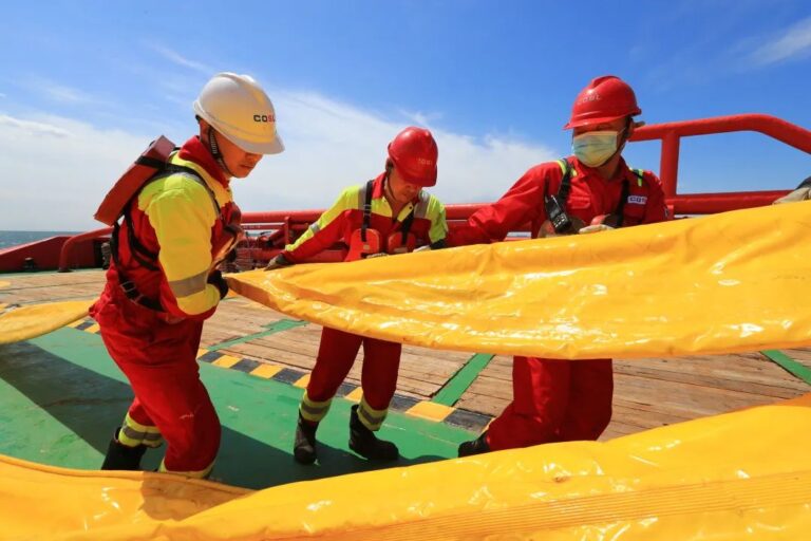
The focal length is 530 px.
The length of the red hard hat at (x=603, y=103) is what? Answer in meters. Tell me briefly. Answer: 0.27 m end to end.
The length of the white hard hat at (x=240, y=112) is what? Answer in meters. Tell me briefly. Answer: 0.32 m end to end.
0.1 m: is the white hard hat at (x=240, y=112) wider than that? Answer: Yes.
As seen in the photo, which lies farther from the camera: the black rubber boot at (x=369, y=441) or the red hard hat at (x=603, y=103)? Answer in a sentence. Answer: I think the black rubber boot.
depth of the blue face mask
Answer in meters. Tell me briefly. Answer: Depth: 1.82 m.
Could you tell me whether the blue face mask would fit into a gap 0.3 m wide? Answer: Yes.
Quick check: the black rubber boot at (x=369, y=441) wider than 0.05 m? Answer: Yes.
